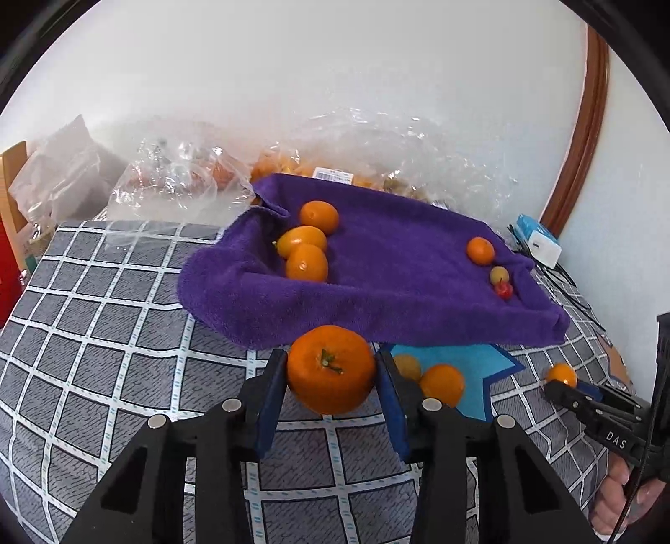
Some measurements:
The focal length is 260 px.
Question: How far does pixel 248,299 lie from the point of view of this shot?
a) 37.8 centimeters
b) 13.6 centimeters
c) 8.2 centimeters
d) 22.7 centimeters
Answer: b) 13.6 centimeters

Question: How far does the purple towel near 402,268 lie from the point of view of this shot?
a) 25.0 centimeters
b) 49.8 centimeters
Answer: a) 25.0 centimeters

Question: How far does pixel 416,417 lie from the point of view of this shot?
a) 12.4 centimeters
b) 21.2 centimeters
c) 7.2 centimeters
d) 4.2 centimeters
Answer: c) 7.2 centimeters

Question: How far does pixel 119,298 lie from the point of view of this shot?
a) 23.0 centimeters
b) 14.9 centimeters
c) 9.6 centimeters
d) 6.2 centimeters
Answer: b) 14.9 centimeters

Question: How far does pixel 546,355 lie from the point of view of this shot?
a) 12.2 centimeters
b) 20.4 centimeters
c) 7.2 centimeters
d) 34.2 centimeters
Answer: b) 20.4 centimeters

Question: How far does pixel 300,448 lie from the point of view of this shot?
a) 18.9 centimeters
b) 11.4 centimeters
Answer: b) 11.4 centimeters

